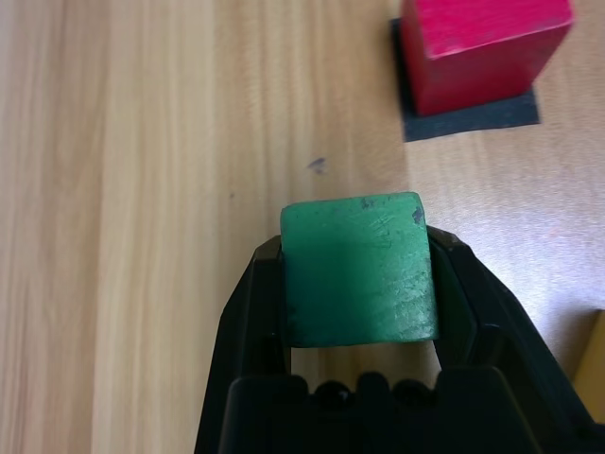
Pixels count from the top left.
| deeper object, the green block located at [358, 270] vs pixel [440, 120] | pixel [440, 120] |
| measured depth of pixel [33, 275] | 7.2 in |
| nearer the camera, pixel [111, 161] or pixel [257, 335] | pixel [257, 335] |
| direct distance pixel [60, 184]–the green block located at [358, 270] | 6.5 in |
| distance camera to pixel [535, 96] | 5.7 in |
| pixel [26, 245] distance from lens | 7.4 in |
